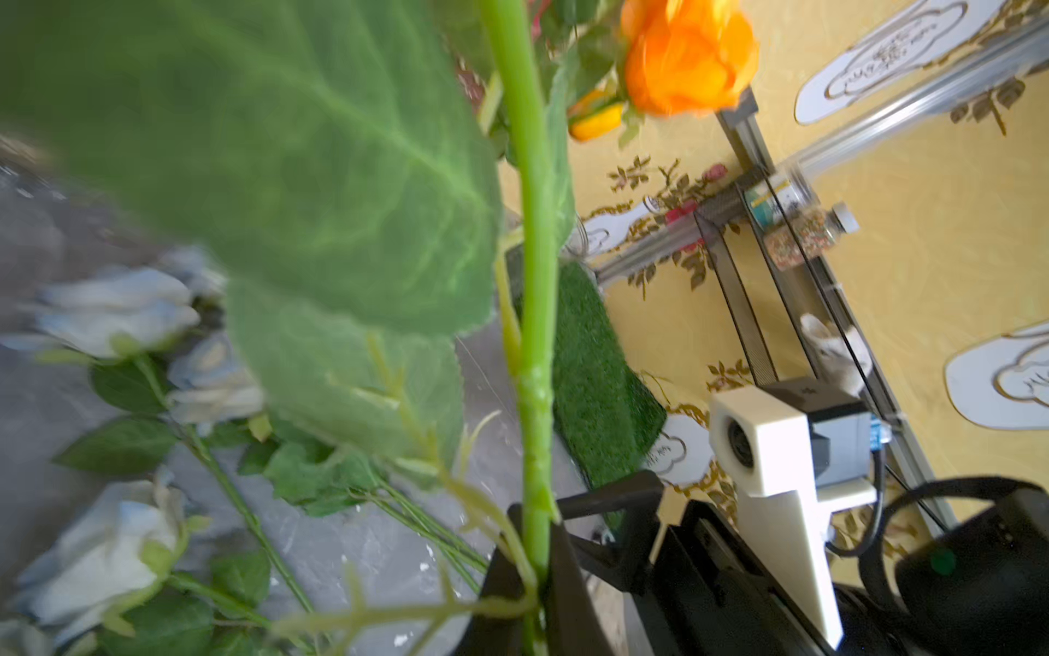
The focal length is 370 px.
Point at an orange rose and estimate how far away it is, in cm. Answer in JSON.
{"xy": [694, 46], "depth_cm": 16.8}
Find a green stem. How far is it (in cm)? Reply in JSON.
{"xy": [198, 447], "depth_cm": 27.4}
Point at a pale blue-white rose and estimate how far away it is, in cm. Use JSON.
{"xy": [93, 577], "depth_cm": 19.2}
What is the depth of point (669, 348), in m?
0.813
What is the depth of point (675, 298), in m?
0.832
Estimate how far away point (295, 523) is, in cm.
30.4
